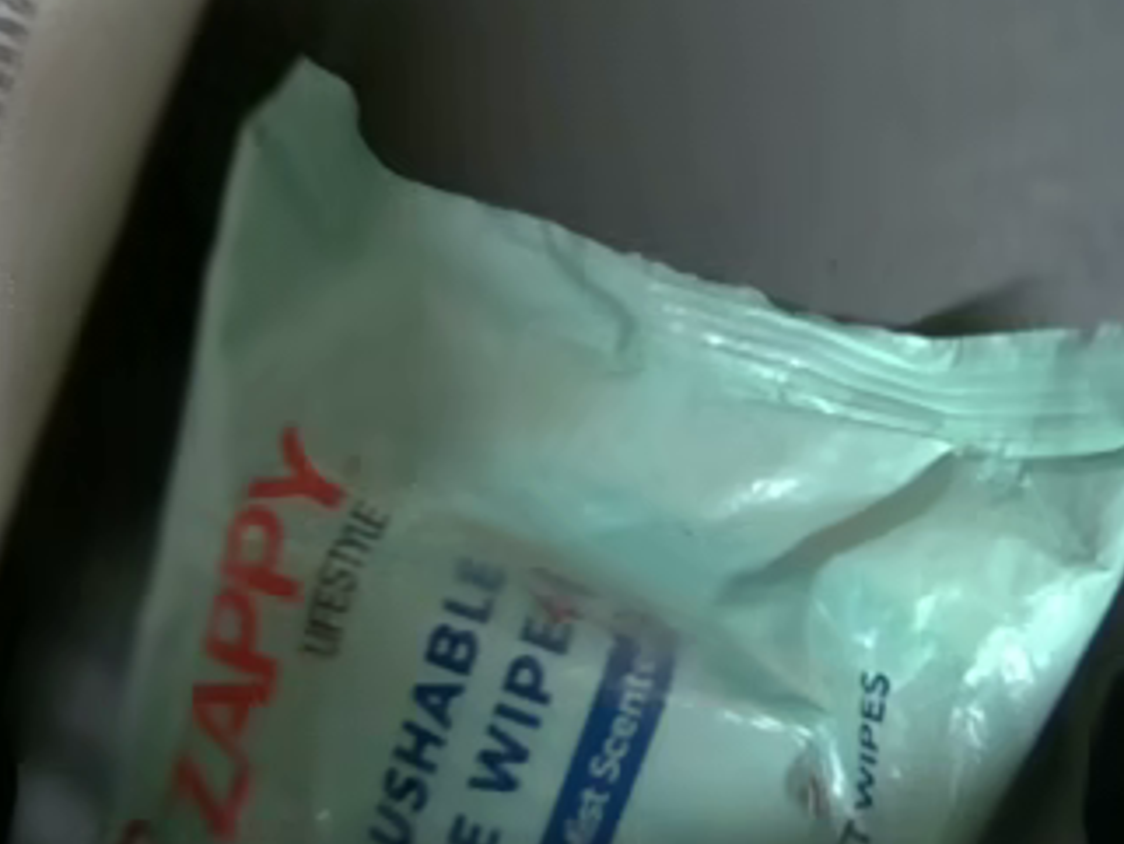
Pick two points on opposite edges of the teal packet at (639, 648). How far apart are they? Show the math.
True size ≈ 7.0 cm
Endpoints: (170, 506), (1018, 763)
Apparent size = √((1018 − 170)² + (763 − 506)²) = 886 px
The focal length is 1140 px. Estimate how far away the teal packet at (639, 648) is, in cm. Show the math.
Distance from the camera = focal length × true size / apparent size = 1140 × 7.0 / 886 = 9.0 cm
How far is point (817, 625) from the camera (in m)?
0.088
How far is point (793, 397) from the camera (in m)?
0.093
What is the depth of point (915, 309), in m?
0.106
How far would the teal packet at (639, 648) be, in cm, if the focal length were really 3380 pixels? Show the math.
Distance from the camera = focal length × true size / apparent size = 3380 × 7.0 / 886 = 26.7 cm
